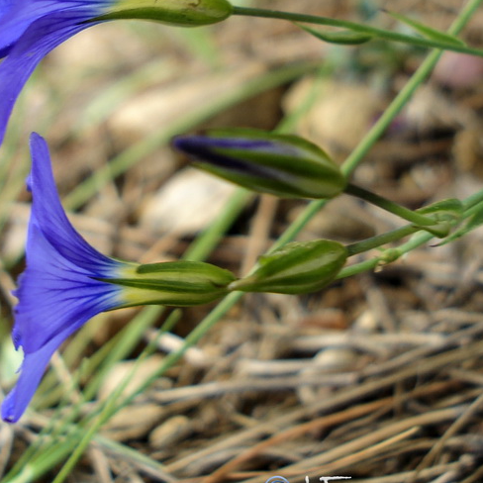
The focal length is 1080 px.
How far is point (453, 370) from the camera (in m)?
0.144
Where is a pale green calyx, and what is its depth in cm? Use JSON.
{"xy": [167, 3], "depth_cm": 11.9}
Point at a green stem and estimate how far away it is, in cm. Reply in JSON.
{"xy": [394, 208], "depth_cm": 10.8}
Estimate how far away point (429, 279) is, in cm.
16.5
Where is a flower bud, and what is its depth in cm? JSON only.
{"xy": [264, 162], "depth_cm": 10.7}
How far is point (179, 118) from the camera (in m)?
0.208
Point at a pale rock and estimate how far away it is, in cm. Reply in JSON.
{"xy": [186, 203], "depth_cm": 19.2}
